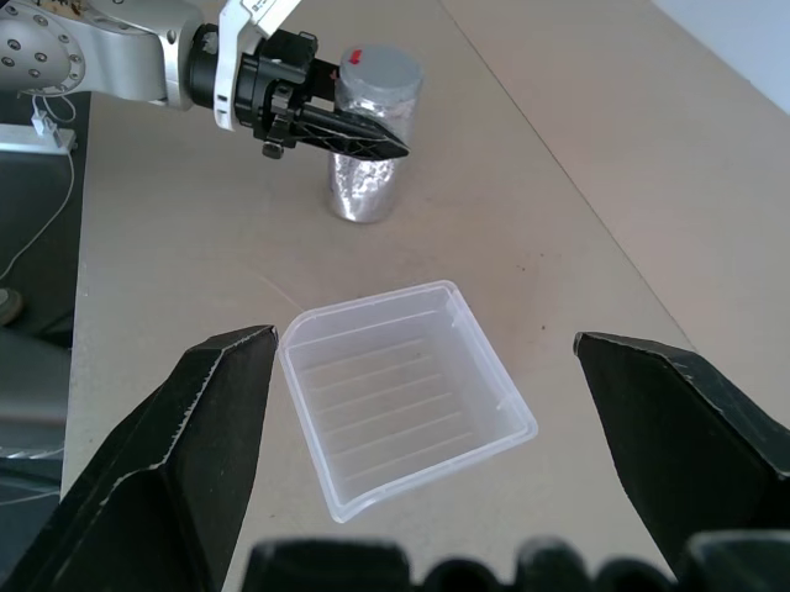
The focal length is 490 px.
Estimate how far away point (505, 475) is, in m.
0.27
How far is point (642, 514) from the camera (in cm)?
8.2
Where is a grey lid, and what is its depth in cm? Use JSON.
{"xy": [383, 74], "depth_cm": 28.7}
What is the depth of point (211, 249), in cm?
33.0
